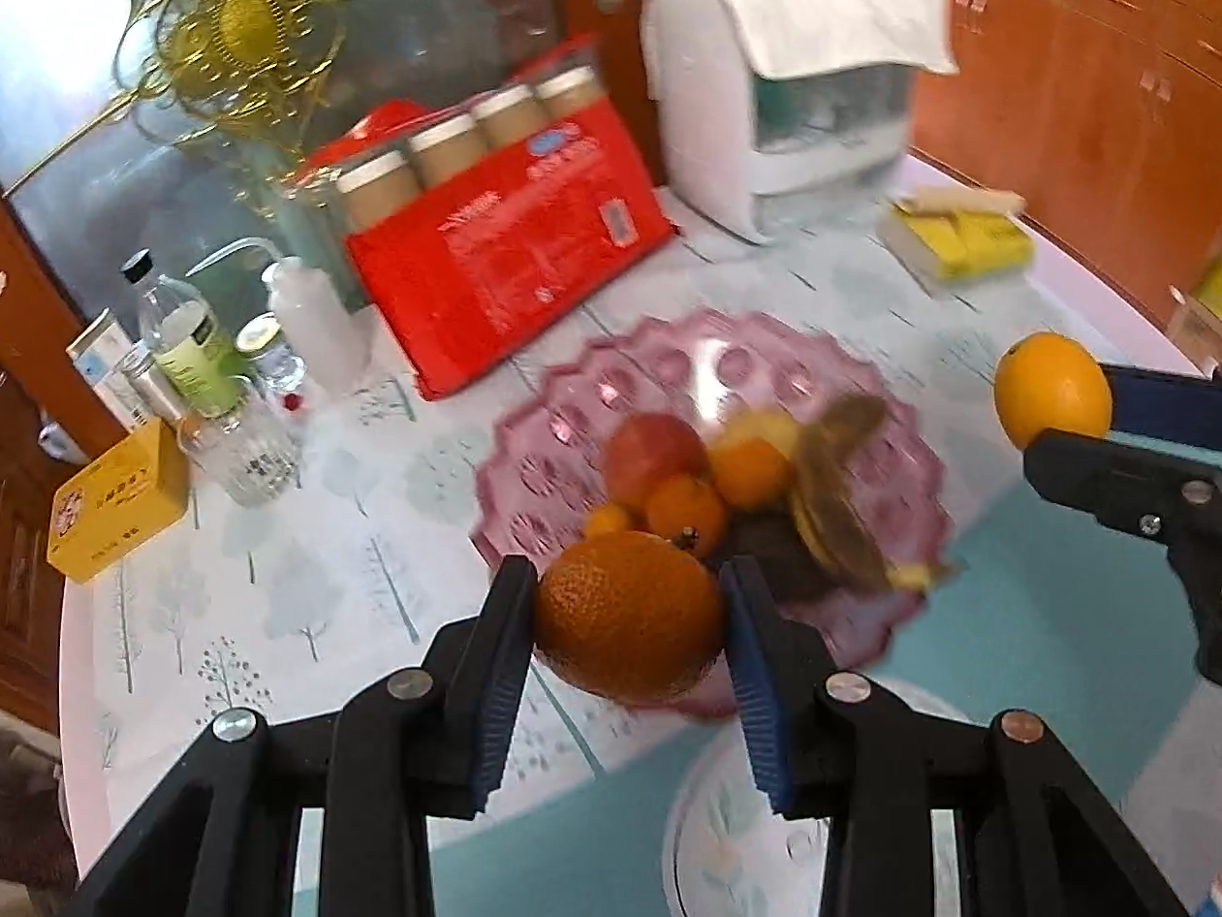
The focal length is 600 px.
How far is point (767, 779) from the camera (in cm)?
7.2
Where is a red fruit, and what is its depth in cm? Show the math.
Pixel: (646, 451)
Opposite edges: (605, 482), (692, 429)
Size in the image = √((692 − 605)² + (482 − 429)²) = 102 px
Actual size ≈ 6.3 cm
Depth = focal length × actual size / size in the image = 600 × 6.3 / 102 = 37.1 cm
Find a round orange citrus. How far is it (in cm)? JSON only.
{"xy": [1049, 385], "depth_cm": 11.5}
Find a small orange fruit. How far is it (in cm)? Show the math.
Pixel: (683, 503)
Opposite edges: (651, 492), (724, 531)
Size in the image = √((724 − 651)² + (531 − 492)²) = 83 px
Actual size ≈ 4.5 cm
Depth = focal length × actual size / size in the image = 600 × 4.5 / 83 = 32.5 cm
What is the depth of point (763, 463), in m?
0.320
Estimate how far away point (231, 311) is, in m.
0.505
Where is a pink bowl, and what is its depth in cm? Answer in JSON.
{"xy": [705, 367], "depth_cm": 42.6}
